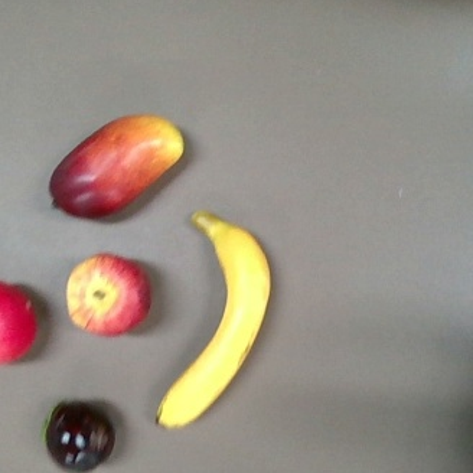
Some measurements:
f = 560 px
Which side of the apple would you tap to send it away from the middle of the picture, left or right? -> right
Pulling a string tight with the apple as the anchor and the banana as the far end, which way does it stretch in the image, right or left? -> right
